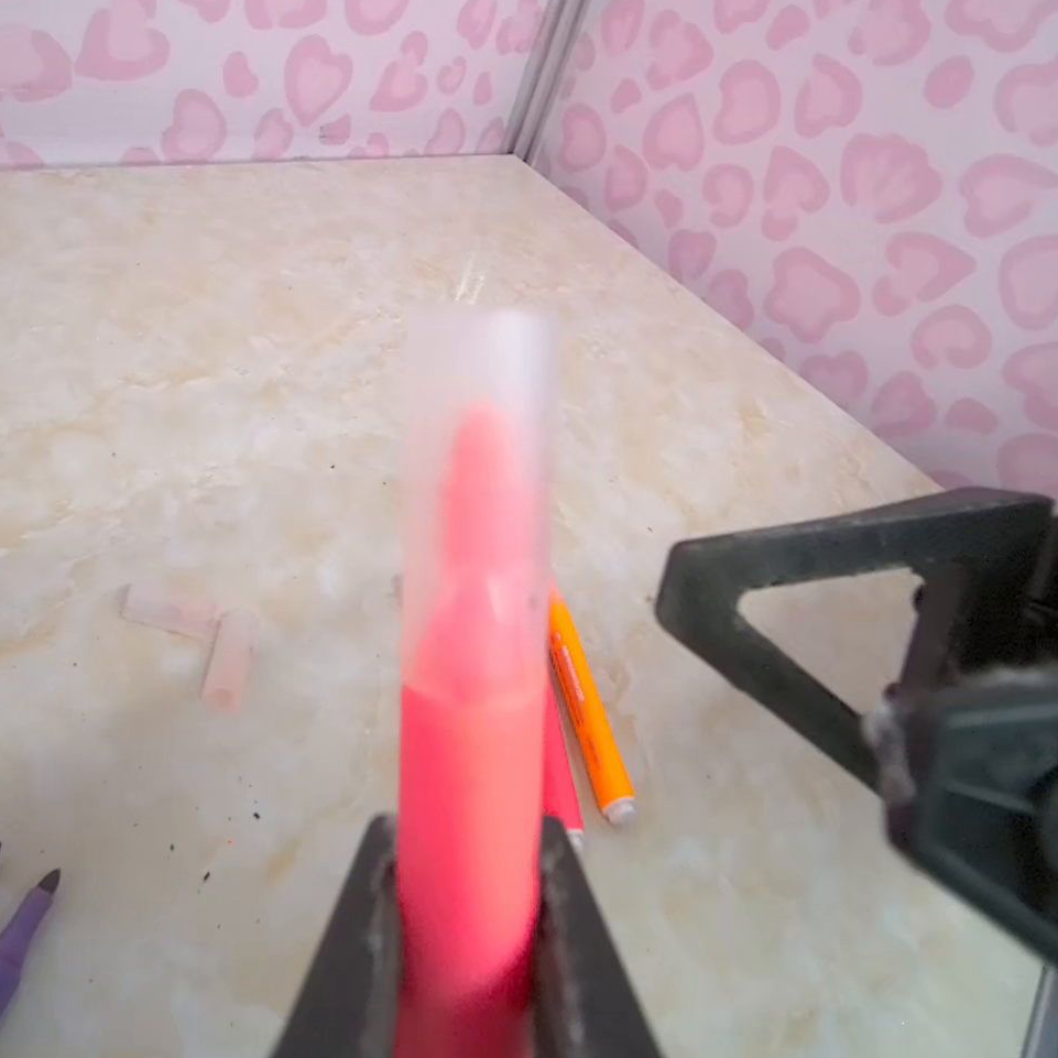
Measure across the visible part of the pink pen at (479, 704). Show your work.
Real span ~ 1.3 cm
Edges: (402, 703), (542, 705)
Span in the image = sqrt((542 - 402)**2 + (705 - 703)**2) = 140 px
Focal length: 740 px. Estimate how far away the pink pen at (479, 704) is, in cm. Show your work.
Depth = focal length * real span / span in the image = 740 * 1.3 / 140 = 6.9 cm
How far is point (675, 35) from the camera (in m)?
0.760
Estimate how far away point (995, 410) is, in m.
0.642
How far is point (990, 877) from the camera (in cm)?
7.6
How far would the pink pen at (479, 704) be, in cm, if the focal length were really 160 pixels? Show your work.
Depth = focal length * real span / span in the image = 160 * 1.3 / 140 = 1.5 cm
